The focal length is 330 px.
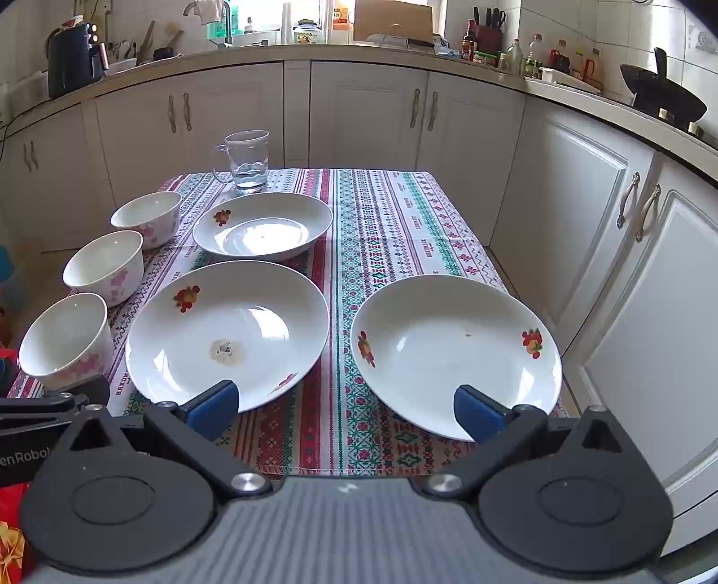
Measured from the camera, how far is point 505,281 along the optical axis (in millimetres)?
1174

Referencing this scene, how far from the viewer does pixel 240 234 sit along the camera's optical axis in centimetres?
42.7

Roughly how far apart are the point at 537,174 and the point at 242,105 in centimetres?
98.5

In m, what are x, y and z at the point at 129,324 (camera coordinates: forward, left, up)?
(0.294, 0.227, -0.016)

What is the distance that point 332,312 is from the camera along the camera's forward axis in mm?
319

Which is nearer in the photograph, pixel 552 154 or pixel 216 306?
pixel 216 306

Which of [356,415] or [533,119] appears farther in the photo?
[533,119]

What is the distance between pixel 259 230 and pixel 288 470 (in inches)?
12.76

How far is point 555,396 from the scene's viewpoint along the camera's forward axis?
0.674 feet

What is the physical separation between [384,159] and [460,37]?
787mm

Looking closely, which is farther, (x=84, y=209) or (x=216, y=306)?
(x=84, y=209)

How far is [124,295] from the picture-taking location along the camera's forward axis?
1.008ft

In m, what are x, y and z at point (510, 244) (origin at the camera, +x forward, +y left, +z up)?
(1.133, -0.612, 0.241)

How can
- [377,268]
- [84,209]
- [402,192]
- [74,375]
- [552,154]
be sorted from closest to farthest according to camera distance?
1. [74,375]
2. [377,268]
3. [402,192]
4. [552,154]
5. [84,209]

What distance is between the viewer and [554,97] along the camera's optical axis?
2.219ft

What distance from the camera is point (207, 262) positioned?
1.238 feet

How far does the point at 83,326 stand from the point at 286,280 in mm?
210

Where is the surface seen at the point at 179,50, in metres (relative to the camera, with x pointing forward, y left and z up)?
(1.041, 0.770, 1.186)

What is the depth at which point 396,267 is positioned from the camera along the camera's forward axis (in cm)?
37.8

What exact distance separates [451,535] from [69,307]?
349 millimetres

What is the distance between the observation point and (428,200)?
0.525m

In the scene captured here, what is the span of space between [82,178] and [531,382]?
1.558 m

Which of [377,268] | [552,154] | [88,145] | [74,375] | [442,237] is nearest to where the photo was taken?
[74,375]
